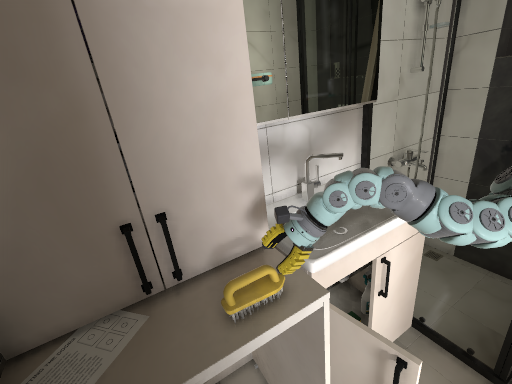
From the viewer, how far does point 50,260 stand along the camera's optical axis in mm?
512

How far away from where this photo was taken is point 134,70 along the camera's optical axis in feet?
1.631

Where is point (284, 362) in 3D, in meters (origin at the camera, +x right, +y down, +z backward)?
(0.108, 0.643, -0.956)

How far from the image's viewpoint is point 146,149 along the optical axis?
547mm

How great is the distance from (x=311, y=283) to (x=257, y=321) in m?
0.167

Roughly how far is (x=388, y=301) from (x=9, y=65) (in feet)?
4.517

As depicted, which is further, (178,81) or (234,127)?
(234,127)

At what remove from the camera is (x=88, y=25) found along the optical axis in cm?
44.5

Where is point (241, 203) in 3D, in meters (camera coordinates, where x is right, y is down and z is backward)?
(-0.040, 0.032, -0.707)

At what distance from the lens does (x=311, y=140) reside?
3.904ft

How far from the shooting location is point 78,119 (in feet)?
1.554

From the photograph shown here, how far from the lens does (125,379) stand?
1.519 feet

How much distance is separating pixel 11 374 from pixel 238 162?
2.096ft

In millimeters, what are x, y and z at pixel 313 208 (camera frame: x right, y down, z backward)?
(108, 31, -475)

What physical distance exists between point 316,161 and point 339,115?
25.0 centimetres

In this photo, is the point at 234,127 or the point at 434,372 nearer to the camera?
the point at 234,127

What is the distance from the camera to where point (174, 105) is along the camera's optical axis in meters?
0.551

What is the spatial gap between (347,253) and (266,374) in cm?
83.4

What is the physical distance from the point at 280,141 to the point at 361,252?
54.9 centimetres

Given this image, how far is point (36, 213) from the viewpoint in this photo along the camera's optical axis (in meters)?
0.480

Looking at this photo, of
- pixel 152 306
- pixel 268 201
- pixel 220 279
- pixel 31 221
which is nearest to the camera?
pixel 31 221

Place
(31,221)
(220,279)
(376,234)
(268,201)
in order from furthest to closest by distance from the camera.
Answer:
(268,201)
(376,234)
(220,279)
(31,221)

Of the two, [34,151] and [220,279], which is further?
[220,279]
